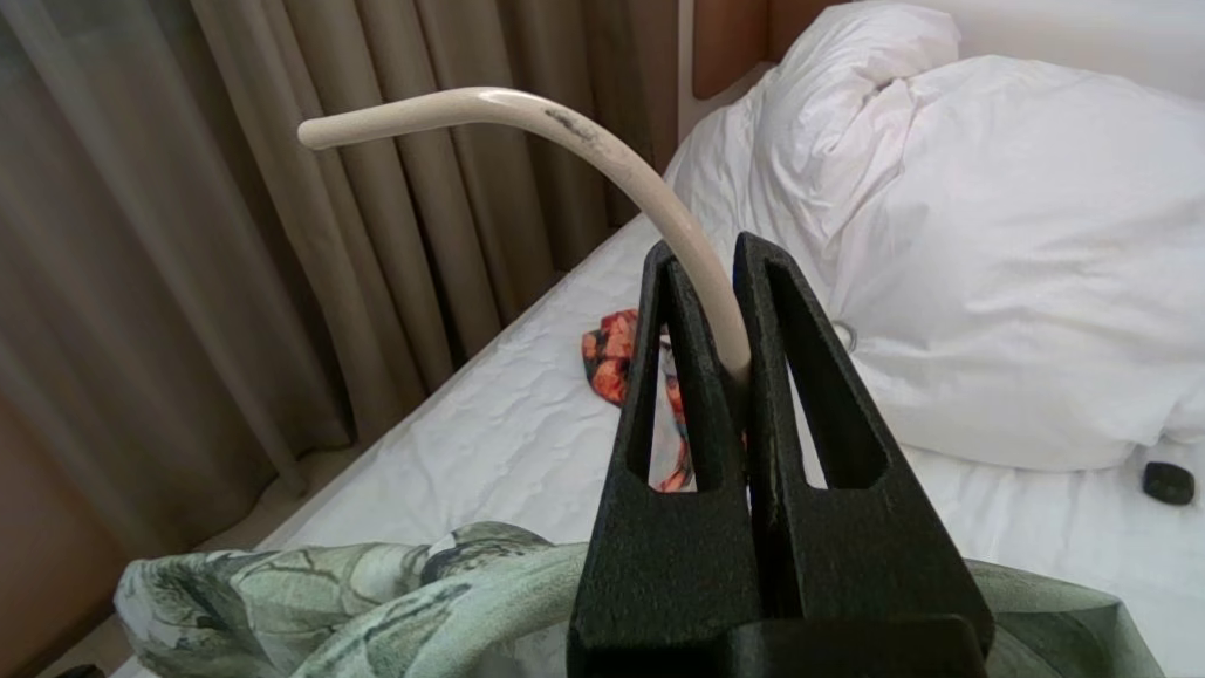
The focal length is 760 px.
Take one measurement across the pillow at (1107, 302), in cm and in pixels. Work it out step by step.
Real span ≈ 53.9 cm
Endpoints: (1054, 66), (1139, 444)
Span in pixels = √((1139 - 1054)² + (444 - 66)²) = 387 px
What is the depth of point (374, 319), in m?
1.786
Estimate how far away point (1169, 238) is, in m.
0.952
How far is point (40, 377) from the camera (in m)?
1.415
